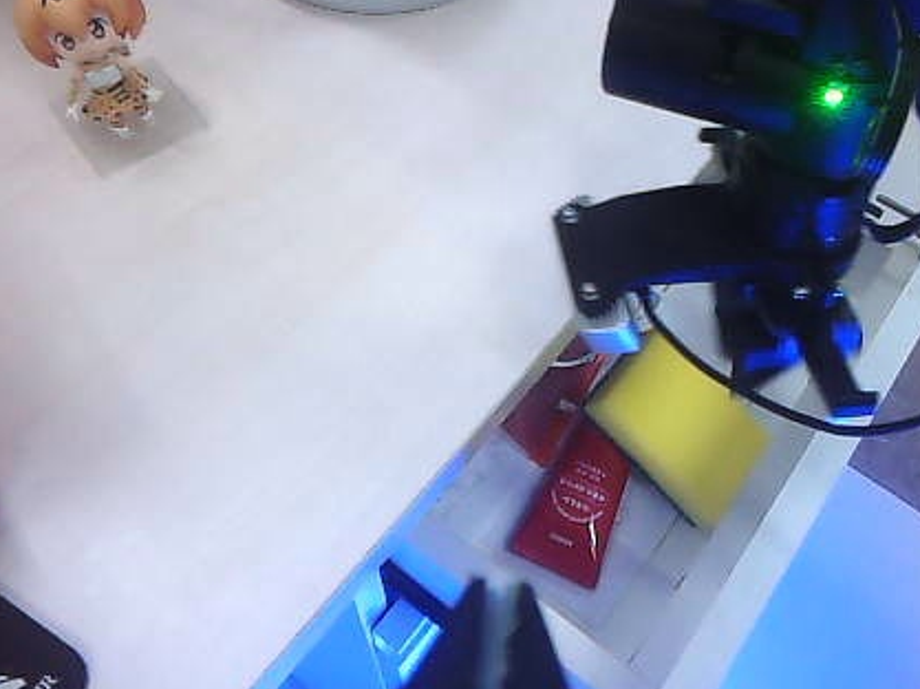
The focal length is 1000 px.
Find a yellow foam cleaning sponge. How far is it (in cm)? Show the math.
Pixel: (682, 427)
Opposite edges: (623, 366), (743, 486)
Apparent size = sqrt((743 - 623)**2 + (486 - 366)**2) = 170 px
Physical size ~ 10.1 cm
Distance from the camera = focal length * physical size / apparent size = 1000 * 10.1 / 170 = 59.4 cm
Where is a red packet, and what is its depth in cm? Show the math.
Pixel: (565, 531)
Opposite edges: (550, 568), (611, 442)
Apparent size = sqrt((611 - 550)**2 + (568 - 442)**2) = 140 px
Physical size ~ 7.9 cm
Distance from the camera = focal length * physical size / apparent size = 1000 * 7.9 / 140 = 56.4 cm
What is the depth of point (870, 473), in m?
1.290
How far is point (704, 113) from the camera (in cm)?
37.5
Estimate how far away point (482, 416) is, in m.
0.465
